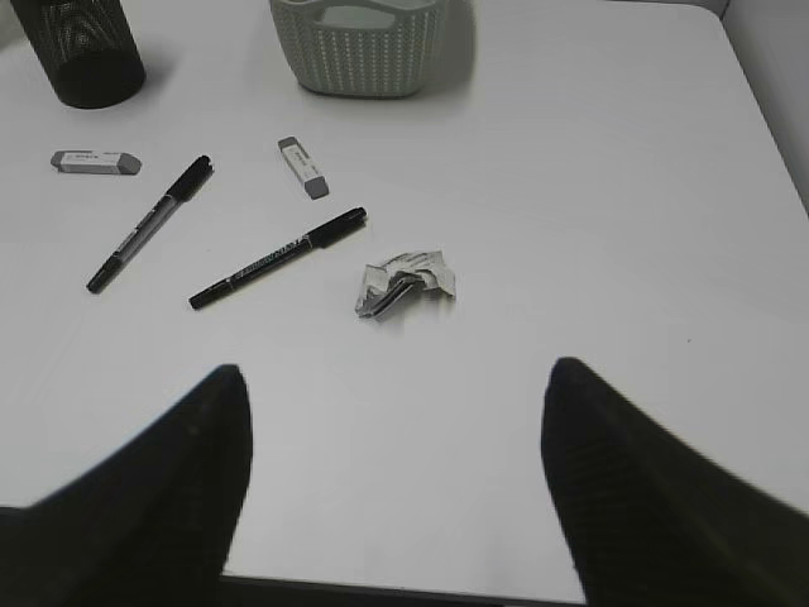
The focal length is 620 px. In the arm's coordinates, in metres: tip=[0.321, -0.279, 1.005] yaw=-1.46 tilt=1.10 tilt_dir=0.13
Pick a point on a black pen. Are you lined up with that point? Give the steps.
Black pen: at (330, 233)
Going straight down, the gripper lands: below the picture
Gap right in the picture ≈ -0.051 m
Gap up in the picture ≈ 0.250 m
Picture right, in the arm's axes = (cos(yaw), sin(yaw)) = (cos(-1.46), sin(-1.46)) = (0.111, -0.994)
Picture up, in the arm's axes = (-sin(yaw), cos(yaw)) = (0.994, 0.111)
Move = gap right · picture right + gap up · picture up = -0.051 · (0.111, -0.994) + 0.250 · (0.994, 0.111) = (0.243, 0.078) m
Target = tip + move = (0.321, -0.279) + (0.243, 0.078) = (0.564, -0.201) m
Distance to move = √(0.243² + 0.078²) = 0.255 m
Lined up (within 0.02 m)? 0.255 ≥ 0.02, so no
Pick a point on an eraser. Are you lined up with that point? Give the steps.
Eraser: at (298, 161)
Going straight down, the gripper lands: below the picture
Gap right in the picture ≈ -0.079 m
Gap up in the picture ≈ 0.324 m
Picture right, in the arm's axes = (cos(yaw), sin(yaw)) = (cos(-1.46), sin(-1.46)) = (0.111, -0.994)
Picture up, in the arm's axes = (-sin(yaw), cos(yaw)) = (0.994, 0.111)
Move = gap right · picture right + gap up · picture up = -0.079 · (0.111, -0.994) + 0.324 · (0.994, 0.111) = (0.313, 0.114) m
Target = tip + move = (0.321, -0.279) + (0.313, 0.114) = (0.634, -0.165) m
Distance to move = √(0.313² + 0.114²) = 0.333 m
Lined up (within 0.02 m)? 0.333 ≥ 0.02, so no
